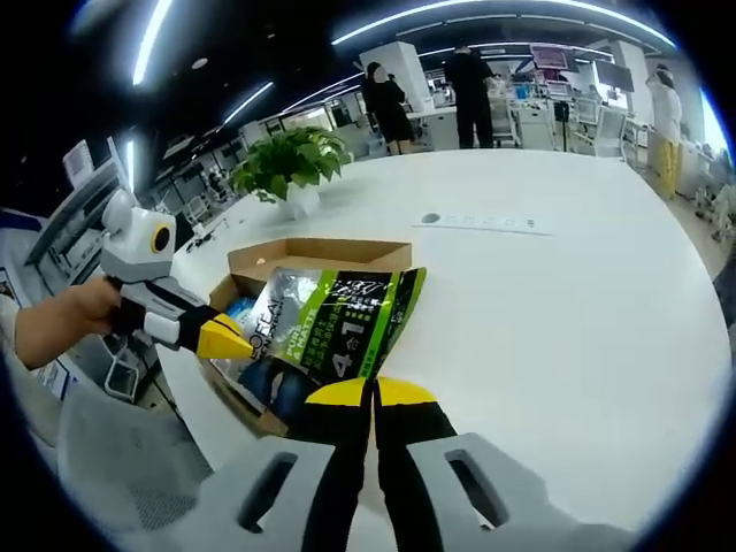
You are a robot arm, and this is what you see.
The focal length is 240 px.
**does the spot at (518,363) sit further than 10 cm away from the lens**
Yes

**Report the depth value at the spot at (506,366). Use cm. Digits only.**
21.8

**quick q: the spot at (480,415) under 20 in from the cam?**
Yes

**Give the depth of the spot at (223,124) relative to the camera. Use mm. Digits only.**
4621

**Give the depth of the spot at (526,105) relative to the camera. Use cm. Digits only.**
183.7

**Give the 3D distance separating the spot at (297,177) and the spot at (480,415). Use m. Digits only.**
0.675

